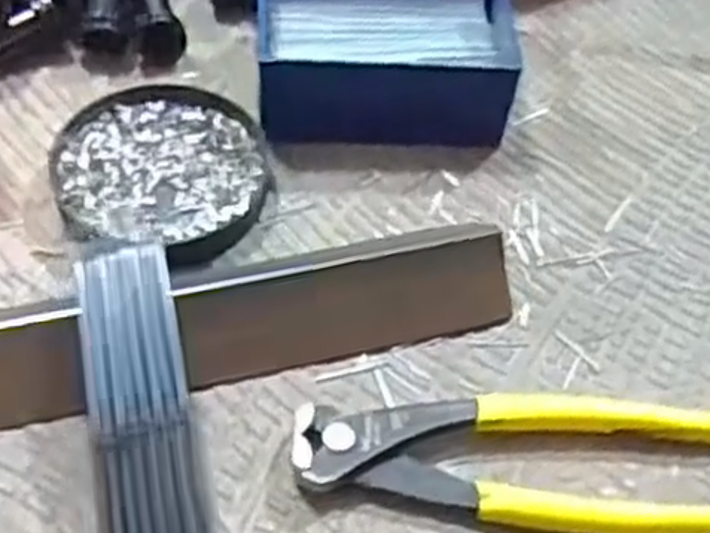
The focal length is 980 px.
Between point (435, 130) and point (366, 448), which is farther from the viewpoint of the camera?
point (435, 130)

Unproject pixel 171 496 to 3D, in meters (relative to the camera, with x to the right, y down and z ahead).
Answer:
(-0.057, 0.071, 0.308)

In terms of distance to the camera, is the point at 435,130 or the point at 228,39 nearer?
the point at 435,130

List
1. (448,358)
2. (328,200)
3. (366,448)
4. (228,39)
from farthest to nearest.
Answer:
1. (228,39)
2. (328,200)
3. (448,358)
4. (366,448)

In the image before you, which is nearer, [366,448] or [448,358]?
[366,448]

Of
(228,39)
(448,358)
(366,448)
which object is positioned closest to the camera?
(366,448)

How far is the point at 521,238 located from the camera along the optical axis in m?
0.40

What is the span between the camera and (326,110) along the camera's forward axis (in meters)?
0.41

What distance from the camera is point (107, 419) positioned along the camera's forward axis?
312 millimetres

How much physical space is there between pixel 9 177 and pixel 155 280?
0.10 metres

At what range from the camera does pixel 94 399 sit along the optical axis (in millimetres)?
314

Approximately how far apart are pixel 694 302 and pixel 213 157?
20.5cm

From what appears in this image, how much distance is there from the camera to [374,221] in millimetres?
400

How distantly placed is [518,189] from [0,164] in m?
0.22

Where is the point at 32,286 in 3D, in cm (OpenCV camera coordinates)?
(-12.1, 0.7, 36.8)

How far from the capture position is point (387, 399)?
1.154ft

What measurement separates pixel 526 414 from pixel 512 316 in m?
0.05

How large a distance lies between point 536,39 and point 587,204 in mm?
109

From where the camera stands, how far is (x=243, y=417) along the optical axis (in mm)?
342

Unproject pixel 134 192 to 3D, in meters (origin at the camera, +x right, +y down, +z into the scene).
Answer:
(-0.088, -0.030, 0.392)

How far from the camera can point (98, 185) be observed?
0.39m

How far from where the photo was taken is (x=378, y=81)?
0.41 metres

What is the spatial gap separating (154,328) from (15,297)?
0.227 ft
